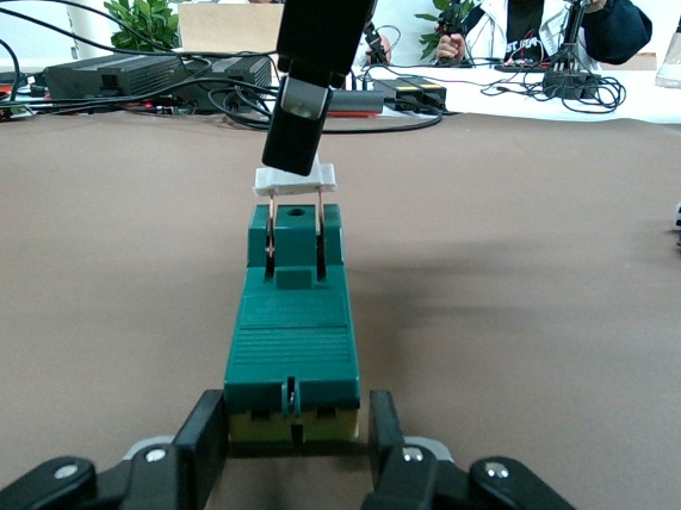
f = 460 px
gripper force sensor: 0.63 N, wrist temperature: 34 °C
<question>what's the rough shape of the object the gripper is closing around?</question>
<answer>long and boxy</answer>
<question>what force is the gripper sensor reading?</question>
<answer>0.63 N</answer>
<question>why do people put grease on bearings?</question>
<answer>it cuts down friction and wear so the parts turn smoothly.</answer>
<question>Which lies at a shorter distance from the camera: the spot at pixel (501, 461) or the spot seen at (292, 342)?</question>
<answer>The spot at pixel (501, 461)</answer>
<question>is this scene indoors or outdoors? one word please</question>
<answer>indoors</answer>
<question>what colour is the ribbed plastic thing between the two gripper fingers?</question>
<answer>dark green or teal</answer>
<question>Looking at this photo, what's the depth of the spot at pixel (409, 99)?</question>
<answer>Approx. 70.0 cm</answer>
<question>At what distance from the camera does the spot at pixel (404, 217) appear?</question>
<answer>Approx. 33.3 cm</answer>
